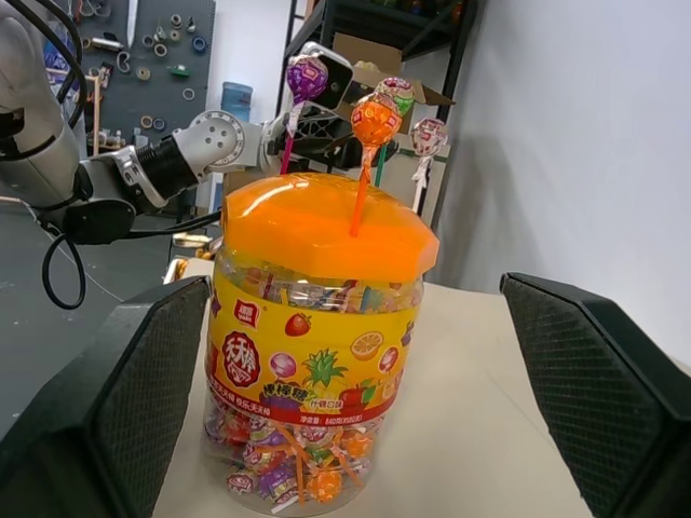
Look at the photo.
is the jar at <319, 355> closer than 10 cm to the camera No
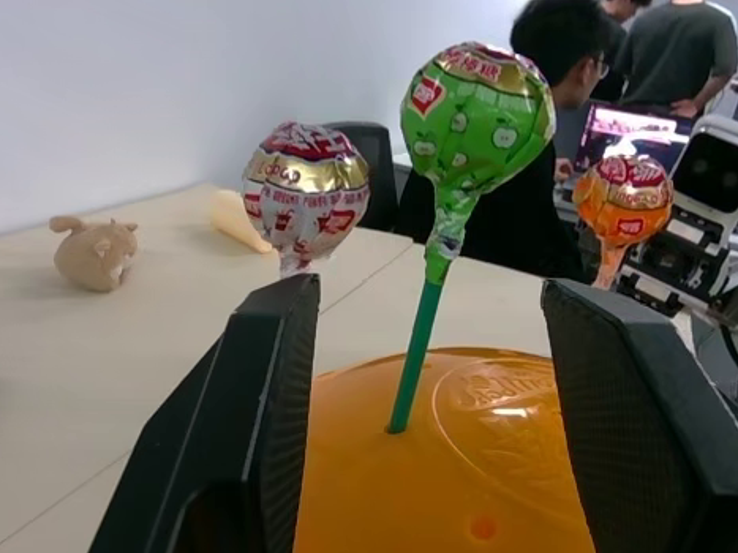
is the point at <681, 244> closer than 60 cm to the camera Yes
